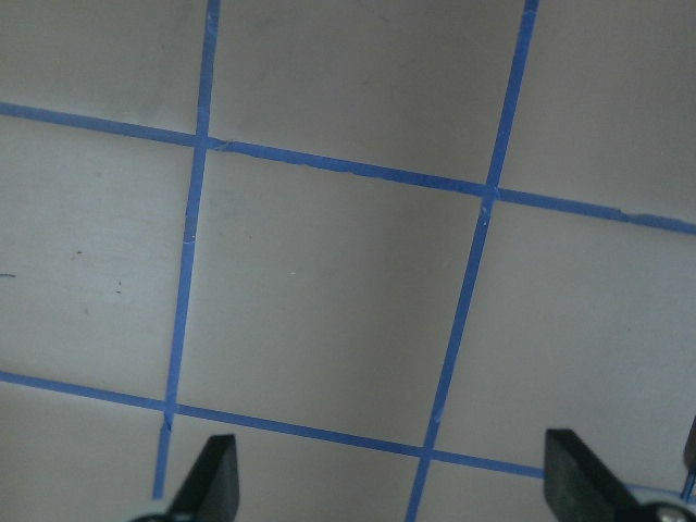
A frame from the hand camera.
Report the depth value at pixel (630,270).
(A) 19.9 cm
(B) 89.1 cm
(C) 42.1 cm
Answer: (C) 42.1 cm
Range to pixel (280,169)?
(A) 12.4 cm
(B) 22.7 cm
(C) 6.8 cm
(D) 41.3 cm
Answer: (D) 41.3 cm
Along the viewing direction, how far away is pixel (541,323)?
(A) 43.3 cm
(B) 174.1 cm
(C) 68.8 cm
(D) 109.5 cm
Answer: (A) 43.3 cm
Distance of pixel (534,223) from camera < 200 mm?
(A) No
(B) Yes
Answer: (A) No
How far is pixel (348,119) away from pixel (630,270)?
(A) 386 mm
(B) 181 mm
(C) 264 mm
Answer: (C) 264 mm
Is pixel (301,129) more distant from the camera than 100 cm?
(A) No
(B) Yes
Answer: (A) No
